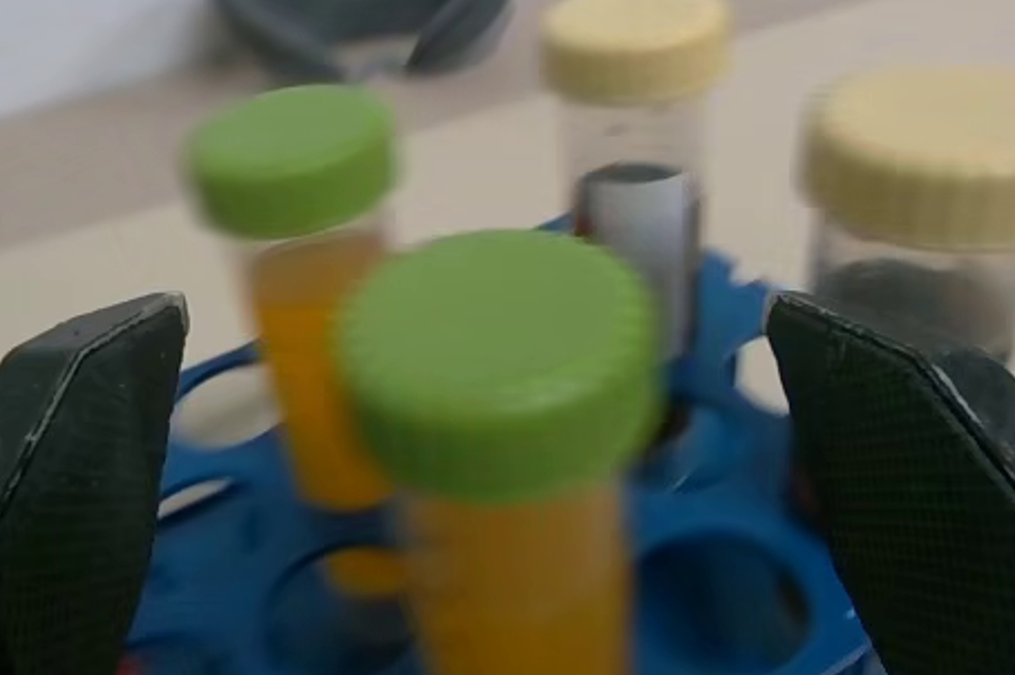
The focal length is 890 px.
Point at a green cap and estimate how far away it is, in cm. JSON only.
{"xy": [497, 354], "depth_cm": 8.9}
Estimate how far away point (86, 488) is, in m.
0.071
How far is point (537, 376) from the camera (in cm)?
8.6
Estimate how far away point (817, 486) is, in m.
0.090
